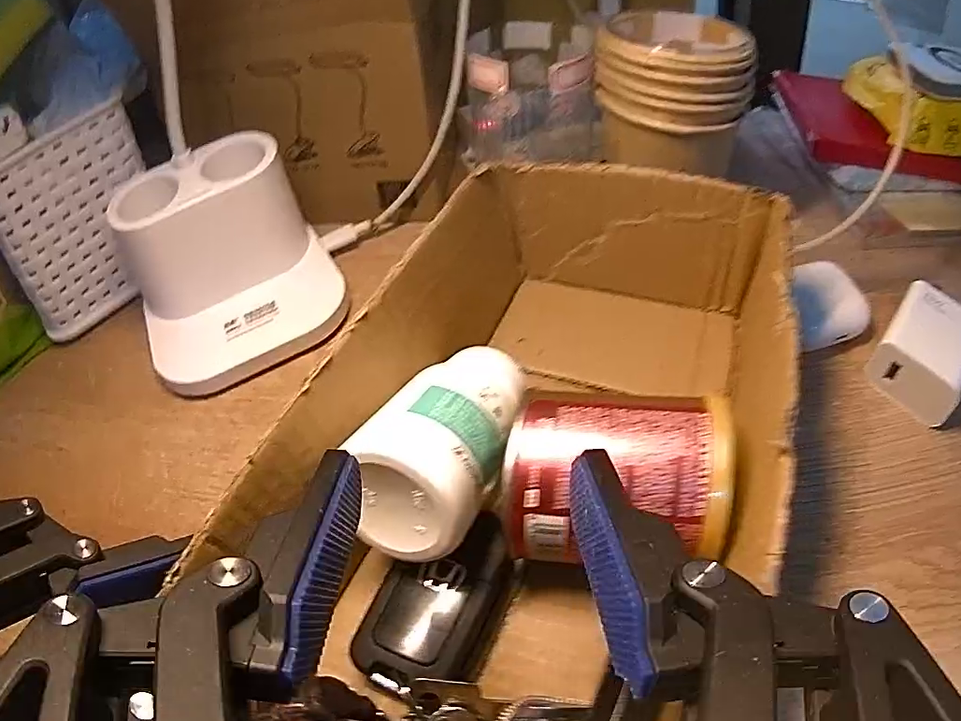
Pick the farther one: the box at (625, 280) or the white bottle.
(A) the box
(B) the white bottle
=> A
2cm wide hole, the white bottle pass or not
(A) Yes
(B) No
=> B
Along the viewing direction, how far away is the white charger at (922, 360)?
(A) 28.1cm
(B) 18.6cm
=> B
